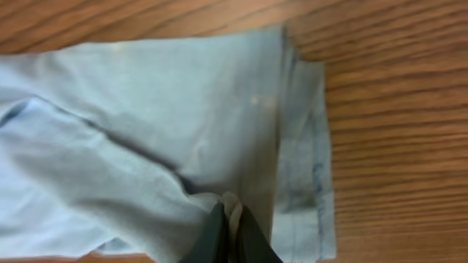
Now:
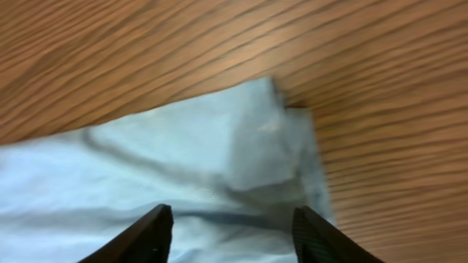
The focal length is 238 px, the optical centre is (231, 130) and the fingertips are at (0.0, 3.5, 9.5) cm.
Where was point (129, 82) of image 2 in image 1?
[97, 2]
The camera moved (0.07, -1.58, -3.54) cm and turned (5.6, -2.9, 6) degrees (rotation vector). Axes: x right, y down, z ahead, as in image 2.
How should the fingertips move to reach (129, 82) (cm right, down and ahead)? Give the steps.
In image 1: (97, 2)
Lens distortion: small
Corrected for the turn = (97, 2) rotated by (-5.6, 2.9, -6) degrees = (107, 46)
Parallax in y = 46 - 82 = -36 px
Pixels from centre = 46 - 130 = -84 px
Depth = (focal length * move down - pixels from centre * move ahead) / parallax = (238 * (-1.58) - (-84) * (-3.54)) / (-36) = (-376.04 - 297.36) / (-36) = -673.4 / (-36) = 18.7 cm
Right of the camera = (x - centre x) * depth / focal length = (129 - 231) * 18.7 / 238 = -8.0 cm
Down from the camera = (y - centre y) * depth / focal length = (82 - 130) * 18.7 / 238 = -3.8 cm
From the fingertips = (right, down, depth) - fingertips = (-8.0, -3.8, 18.7) - (0.0, 3.5, 9.5) = (-8.0, -7.3, 9.2) cm
Would the fingertips close on that exact spot? no
